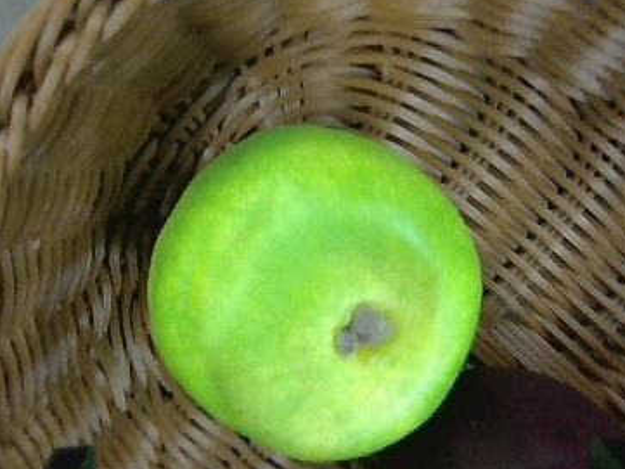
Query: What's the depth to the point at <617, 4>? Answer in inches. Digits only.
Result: 8
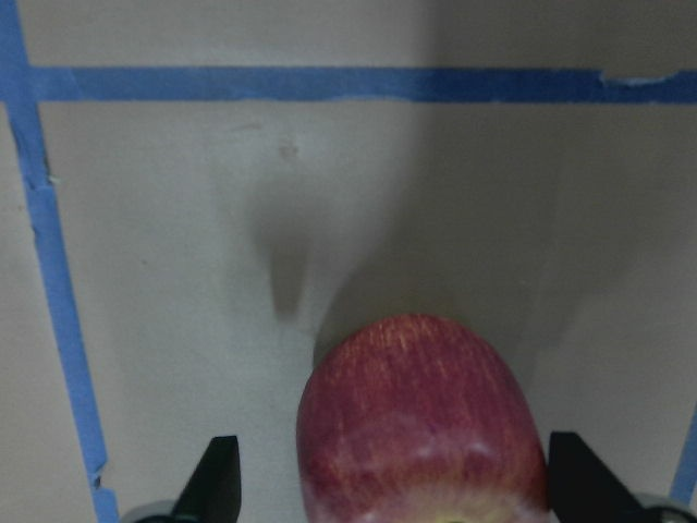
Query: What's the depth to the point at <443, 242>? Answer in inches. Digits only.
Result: 7
